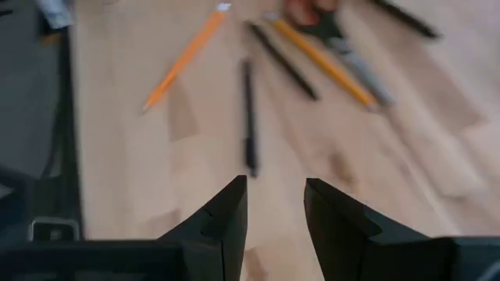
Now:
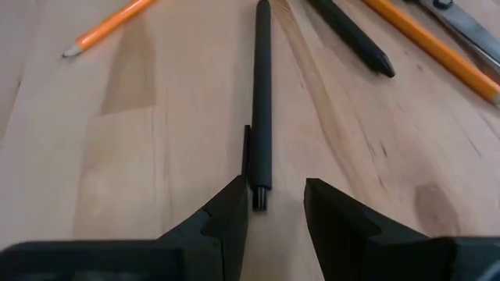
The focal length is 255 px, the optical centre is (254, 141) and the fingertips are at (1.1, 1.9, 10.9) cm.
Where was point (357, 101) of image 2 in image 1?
[302, 116]
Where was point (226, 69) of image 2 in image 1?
[231, 107]
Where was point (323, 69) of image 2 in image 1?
[283, 100]
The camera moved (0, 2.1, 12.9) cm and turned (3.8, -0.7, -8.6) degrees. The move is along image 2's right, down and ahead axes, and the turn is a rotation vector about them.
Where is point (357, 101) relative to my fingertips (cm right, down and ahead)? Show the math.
Match in image 1: (302, 116)
Lens distortion: small
With the camera's turn undone = (302, 116) rotated by (-3.8, 0.7, 8.6) degrees = (307, 141)
Parallax in x = 307 - 357 = -50 px
Pixels from centre = 307 - 254 = 53 px
Depth = (focal length × move right - pixels from centre × move ahead) / parallax = (255 × 0 - 53 × 12.9) / (-50) = (0 - 683.7) / (-50) = -683.7 / (-50) = 13.7 cm
Right of the camera = (x - centre x) × depth / focal length = (357 - 254) × 13.7 / 255 = 5.5 cm
Down from the camera = (y - centre y) × depth / focal length = (101 - 141) × 13.7 / 255 = -2.1 cm
Offset = (right, down, depth) - fingertips = (5.5, -2.1, 13.7) - (1.1, 1.9, 10.9) = (4.4, -4.0, 2.8) cm
Between the fingers? no
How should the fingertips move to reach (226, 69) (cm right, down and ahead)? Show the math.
Match in image 1: (231, 107)
Lens distortion: small
With the camera's turn undone = (231, 107) rotated by (-3.8, 0.7, 8.6) degrees = (238, 121)
Parallax in y = 121 - 69 = 52 px
Pixels from centre = 121 - 141 = -20 px
Depth = (focal length × move down - pixels from centre × move ahead) / parallax = (255 × 2.1 - (-20) × 12.9) / 52 = (535.5 - (-258)) / 52 = 793.5 / 52 = 15.3 cm
Right of the camera = (x - centre x) × depth / focal length = (226 - 254) × 15.3 / 255 = -1.7 cm
Down from the camera = (y - centre y) × depth / focal length = (69 - 141) × 15.3 / 255 = -4.3 cm
Offset = (right, down, depth) - fingertips = (-1.7, -4.3, 15.3) - (1.1, 1.9, 10.9) = (-2.8, -6.2, 4.4) cm
Between the fingers? no
